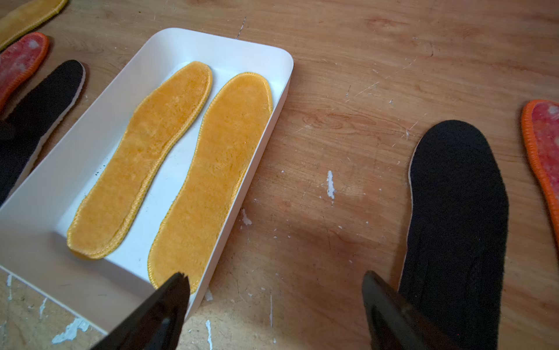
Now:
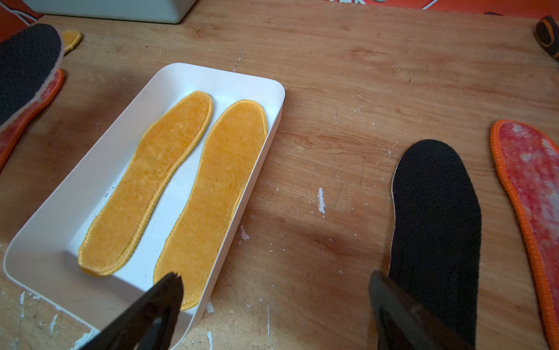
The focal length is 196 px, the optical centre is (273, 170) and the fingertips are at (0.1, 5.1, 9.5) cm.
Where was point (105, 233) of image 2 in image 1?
[95, 214]
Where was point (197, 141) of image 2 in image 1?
[195, 116]
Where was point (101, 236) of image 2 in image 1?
[91, 217]
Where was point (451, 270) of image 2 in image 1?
[473, 264]
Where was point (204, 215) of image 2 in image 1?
[202, 197]
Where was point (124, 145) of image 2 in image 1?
[115, 119]
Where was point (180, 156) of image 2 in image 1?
[176, 133]
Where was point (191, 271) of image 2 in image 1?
[188, 256]
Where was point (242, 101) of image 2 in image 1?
[245, 74]
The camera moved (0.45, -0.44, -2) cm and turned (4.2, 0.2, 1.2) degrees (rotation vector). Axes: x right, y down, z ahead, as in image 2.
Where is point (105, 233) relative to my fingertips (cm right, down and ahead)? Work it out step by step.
Same point in image 1: (95, 214)
Lens distortion: small
Corrected for the turn = (95, 214) rotated by (-4.2, -0.2, -1.2) degrees = (91, 233)
Disparity in x = 91 - 105 = -14 px
Pixels from centre = 91 - 273 = -182 px
Depth = (focal length × move right - pixels from centre × move ahead) / disparity = (196 × 0.45 - (-182) × (-2)) / (-14) = (88.2 - 364) / (-14) = -275.8 / (-14) = 19.7 cm
Right of the camera ≈ -16.9 cm
Down from the camera ≈ 5.9 cm
From the fingertips = (right, down, depth) - fingertips = (-16.9, 5.9, 19.7) - (0.1, 5.1, 9.5) = (-17.0, 0.8, 10.2) cm
Between the fingers? no
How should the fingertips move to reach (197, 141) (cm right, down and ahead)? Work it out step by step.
Same point in image 1: (195, 116)
Lens distortion: small
Corrected for the turn = (195, 116) rotated by (-4.2, -0.2, -1.2) degrees = (195, 133)
Disparity in y = 133 - 141 = -8 px, too small to triangulate
Depth ≈ 25.4 cm
Right of the camera ≈ -9.9 cm
Down from the camera ≈ -3.6 cm
From the fingertips = (right, down, depth) - fingertips = (-9.9, -3.6, 25.4) - (0.1, 5.1, 9.5) = (-10.0, -8.7, 15.9) cm
Between the fingers? no
